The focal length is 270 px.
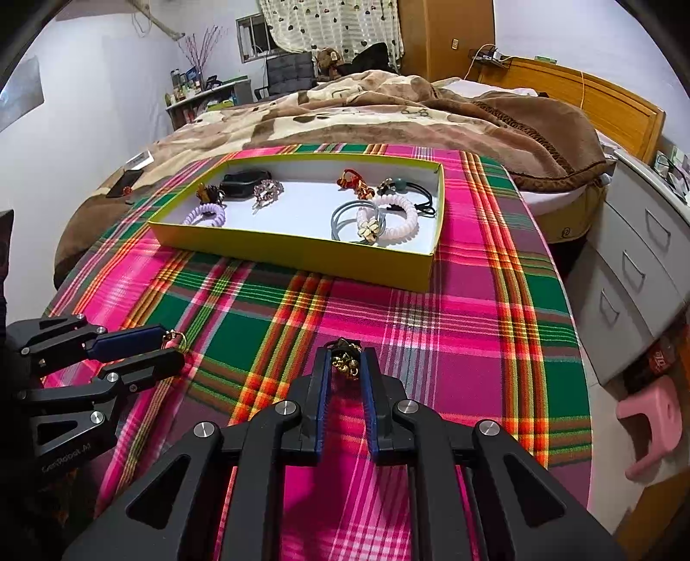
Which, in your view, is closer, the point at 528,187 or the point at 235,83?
the point at 528,187

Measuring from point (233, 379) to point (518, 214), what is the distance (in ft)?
0.97

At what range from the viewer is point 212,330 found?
16.5 cm

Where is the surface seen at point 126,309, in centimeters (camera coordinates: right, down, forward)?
(-20.3, 1.9, 18.6)

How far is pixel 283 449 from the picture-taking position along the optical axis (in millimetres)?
66

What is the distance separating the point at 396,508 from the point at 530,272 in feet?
0.62

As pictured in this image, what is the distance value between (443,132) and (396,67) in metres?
2.09

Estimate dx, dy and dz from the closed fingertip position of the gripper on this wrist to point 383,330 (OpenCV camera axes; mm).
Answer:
(23, -12, 26)

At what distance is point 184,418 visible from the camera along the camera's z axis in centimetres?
12.3

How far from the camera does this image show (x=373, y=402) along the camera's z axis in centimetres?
8.5

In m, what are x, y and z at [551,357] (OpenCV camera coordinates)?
(0.132, 0.043, 0.126)

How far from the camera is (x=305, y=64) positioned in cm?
175.7

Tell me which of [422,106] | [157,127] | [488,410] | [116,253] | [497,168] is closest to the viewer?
[488,410]

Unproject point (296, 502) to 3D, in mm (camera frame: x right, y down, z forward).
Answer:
(-22, 100, 94)

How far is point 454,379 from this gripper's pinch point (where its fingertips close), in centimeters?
6.1

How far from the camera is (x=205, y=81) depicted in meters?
1.71

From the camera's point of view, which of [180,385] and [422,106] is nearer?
[180,385]

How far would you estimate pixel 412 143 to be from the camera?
1.813 feet

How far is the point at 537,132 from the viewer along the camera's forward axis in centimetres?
52.3

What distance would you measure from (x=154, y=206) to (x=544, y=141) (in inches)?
36.87

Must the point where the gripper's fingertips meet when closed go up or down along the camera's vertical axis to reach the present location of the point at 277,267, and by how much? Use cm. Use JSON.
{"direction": "up", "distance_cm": 5.3}

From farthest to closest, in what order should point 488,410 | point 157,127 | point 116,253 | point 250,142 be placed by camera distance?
point 157,127 → point 250,142 → point 116,253 → point 488,410

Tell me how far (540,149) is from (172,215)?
2.652 ft

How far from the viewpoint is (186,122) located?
1843 millimetres

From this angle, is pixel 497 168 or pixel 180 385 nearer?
pixel 180 385

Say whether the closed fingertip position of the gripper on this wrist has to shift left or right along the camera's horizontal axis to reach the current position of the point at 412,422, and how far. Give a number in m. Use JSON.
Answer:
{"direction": "right", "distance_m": 0.021}

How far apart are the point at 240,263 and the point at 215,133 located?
881mm
